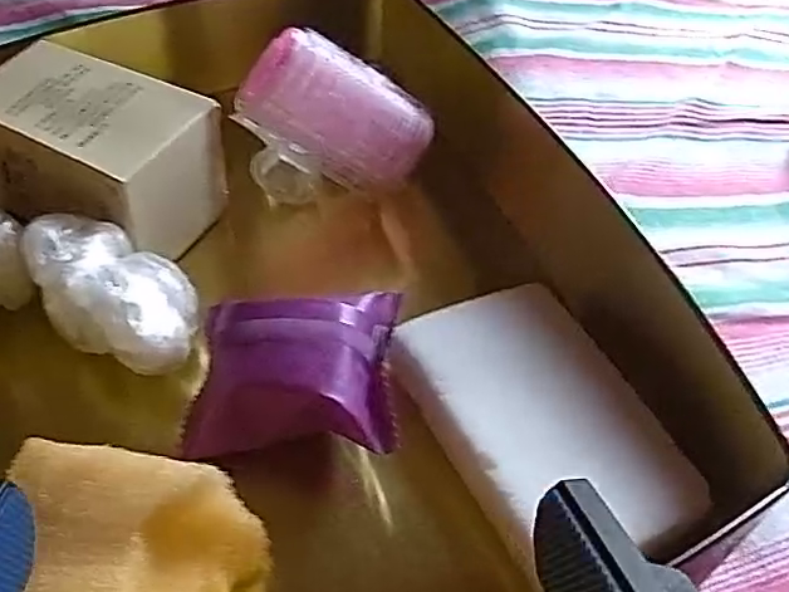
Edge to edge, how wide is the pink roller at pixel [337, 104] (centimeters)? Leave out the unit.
4
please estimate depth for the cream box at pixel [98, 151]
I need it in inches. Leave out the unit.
10
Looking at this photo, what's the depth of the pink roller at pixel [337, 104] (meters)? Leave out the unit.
0.27
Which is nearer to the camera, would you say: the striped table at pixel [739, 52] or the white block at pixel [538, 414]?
white block
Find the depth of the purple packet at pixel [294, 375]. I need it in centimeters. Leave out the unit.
21
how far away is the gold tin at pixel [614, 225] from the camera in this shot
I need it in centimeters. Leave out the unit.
22
